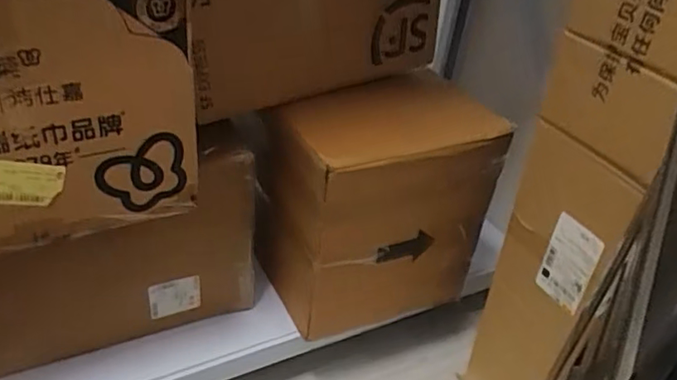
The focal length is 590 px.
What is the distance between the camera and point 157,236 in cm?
89.3

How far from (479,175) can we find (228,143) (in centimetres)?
37.2

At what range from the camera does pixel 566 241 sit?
826 millimetres

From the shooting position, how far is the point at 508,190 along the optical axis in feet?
3.543

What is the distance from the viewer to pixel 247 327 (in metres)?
0.996

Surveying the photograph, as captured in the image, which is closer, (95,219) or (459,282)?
(95,219)

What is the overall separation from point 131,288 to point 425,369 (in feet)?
1.927

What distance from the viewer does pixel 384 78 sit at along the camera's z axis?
3.221 ft

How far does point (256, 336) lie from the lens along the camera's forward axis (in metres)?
0.984

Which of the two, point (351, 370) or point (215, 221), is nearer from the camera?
point (215, 221)

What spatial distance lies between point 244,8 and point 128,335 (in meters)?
0.544

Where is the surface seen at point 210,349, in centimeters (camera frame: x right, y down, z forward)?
(-21.2, 26.5, 95.0)

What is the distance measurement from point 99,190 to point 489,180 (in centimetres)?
56.5

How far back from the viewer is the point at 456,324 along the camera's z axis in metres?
1.230

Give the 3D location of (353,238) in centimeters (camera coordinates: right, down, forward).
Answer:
(2.1, 7.2, 86.1)

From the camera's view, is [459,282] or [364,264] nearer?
[364,264]

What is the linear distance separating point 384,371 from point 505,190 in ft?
1.352

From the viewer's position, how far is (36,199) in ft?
2.051

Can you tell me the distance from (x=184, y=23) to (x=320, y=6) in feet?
0.940

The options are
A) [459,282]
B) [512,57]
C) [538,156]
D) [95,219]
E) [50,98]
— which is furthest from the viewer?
[512,57]

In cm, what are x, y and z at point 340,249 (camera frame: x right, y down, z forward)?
(0.3, 8.9, 86.6)

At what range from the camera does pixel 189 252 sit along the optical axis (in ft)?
3.004

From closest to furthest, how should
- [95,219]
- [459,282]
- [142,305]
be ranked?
[95,219], [142,305], [459,282]
